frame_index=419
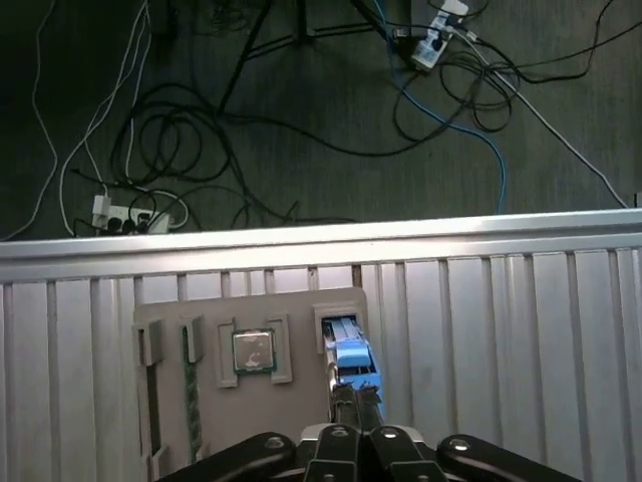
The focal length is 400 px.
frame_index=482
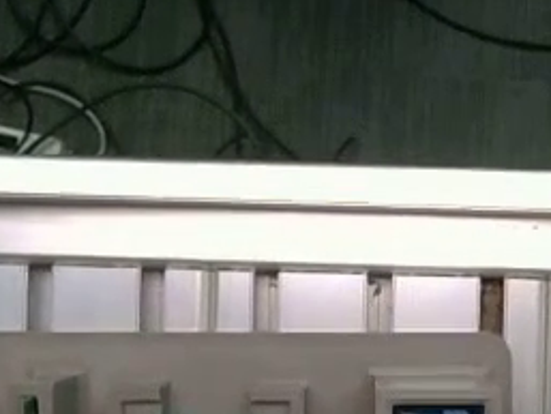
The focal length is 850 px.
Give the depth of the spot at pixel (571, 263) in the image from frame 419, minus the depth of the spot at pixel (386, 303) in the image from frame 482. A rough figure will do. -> 7 centimeters
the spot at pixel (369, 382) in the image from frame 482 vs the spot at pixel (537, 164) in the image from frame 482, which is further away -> the spot at pixel (537, 164) in the image from frame 482
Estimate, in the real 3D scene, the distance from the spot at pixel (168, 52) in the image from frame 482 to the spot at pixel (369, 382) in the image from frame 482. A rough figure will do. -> 94 centimeters
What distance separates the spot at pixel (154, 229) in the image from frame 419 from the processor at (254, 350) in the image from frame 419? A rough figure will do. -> 96 centimeters
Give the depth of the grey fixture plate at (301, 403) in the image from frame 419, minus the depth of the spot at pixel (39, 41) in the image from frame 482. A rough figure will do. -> -86 centimeters
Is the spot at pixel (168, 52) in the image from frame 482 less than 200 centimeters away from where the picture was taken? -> yes
